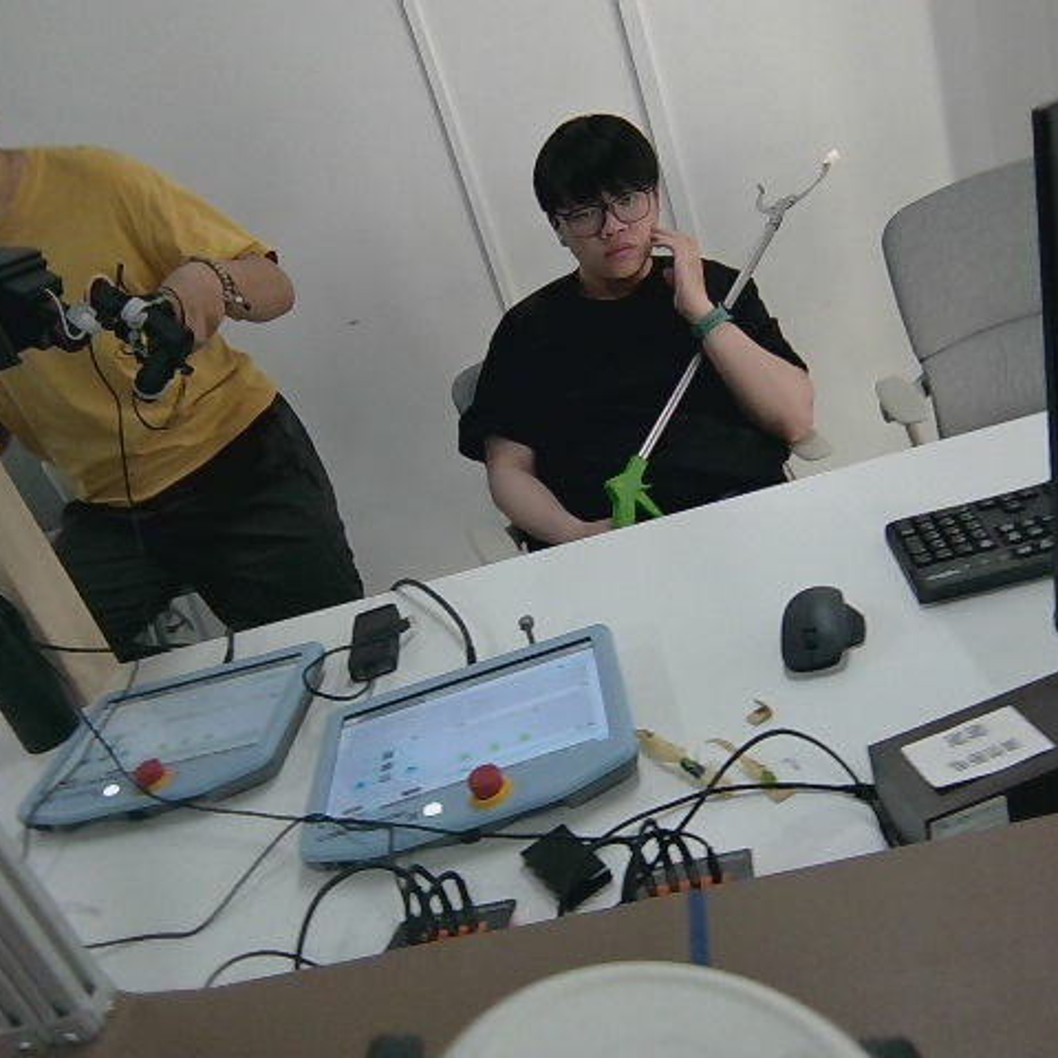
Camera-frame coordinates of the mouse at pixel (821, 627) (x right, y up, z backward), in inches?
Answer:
(9.3, -3.5, -35.0)
